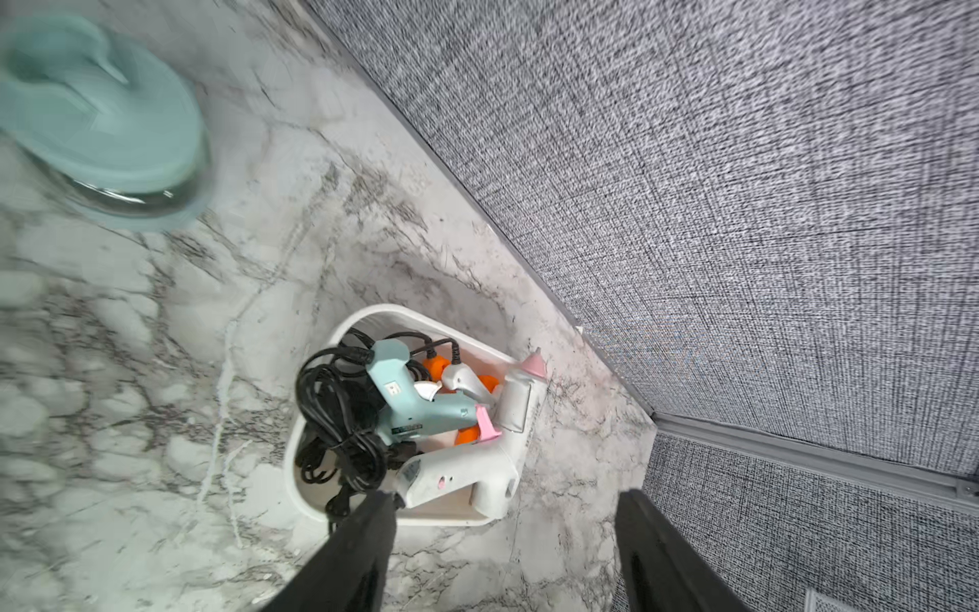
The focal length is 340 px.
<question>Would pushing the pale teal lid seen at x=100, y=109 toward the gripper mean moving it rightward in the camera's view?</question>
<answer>yes</answer>
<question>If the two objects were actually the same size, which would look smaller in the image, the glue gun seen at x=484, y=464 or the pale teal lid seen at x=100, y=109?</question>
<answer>the glue gun</answer>
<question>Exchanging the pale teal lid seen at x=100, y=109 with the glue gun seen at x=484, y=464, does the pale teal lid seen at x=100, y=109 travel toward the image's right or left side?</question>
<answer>right</answer>
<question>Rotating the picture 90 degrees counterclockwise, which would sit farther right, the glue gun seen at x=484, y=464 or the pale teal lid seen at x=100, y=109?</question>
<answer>the glue gun</answer>
